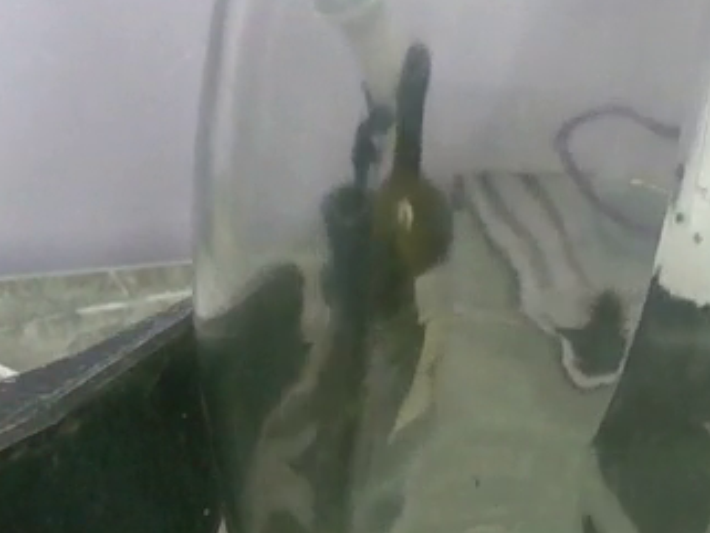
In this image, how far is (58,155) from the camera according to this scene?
0.73 metres

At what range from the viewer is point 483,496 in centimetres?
9.6

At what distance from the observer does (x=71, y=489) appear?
0.10 meters

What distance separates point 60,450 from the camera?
0.10 m

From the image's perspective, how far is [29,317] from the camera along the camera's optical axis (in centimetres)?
71.7

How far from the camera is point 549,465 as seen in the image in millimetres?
93

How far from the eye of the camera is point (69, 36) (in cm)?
66.6

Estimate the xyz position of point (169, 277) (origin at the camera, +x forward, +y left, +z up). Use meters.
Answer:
(0.741, 0.128, -0.006)

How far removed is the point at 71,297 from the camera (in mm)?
730

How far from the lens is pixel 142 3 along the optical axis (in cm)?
65.3
